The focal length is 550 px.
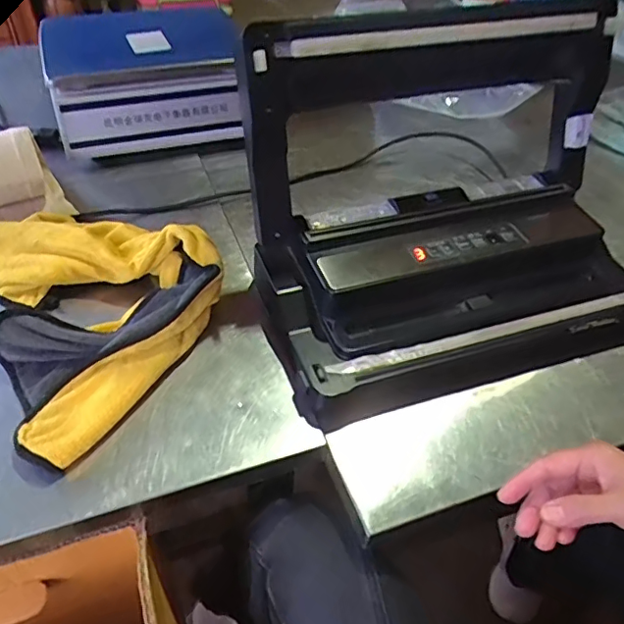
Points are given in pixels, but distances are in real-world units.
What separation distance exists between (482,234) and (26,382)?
0.469 m

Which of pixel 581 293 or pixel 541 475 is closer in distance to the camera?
pixel 541 475

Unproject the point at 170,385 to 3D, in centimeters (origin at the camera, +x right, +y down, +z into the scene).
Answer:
(-13.4, 6.9, 51.3)

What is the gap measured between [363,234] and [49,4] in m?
1.853

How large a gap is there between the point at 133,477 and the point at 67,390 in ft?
0.337

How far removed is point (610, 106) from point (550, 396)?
605mm

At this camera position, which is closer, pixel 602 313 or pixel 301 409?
pixel 301 409

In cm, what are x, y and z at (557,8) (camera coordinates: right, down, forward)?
(31.0, -38.3, 72.2)

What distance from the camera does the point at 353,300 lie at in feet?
1.716

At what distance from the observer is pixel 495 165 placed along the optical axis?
806 millimetres

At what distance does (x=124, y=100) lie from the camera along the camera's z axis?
28.62 inches

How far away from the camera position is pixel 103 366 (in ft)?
1.618

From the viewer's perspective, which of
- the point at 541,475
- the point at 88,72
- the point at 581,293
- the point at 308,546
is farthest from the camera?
the point at 88,72

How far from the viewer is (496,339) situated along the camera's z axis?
0.549 metres

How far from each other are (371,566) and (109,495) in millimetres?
226

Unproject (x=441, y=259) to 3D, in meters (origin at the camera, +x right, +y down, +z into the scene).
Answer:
(0.127, -0.051, 0.550)

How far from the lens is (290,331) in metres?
0.528

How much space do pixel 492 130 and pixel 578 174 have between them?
248 millimetres

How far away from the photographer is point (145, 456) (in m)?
0.460

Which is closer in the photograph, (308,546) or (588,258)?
(308,546)

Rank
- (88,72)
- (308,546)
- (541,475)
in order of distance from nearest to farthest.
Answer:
(541,475) < (308,546) < (88,72)

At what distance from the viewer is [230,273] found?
2.062ft

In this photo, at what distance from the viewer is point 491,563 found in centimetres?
88.0
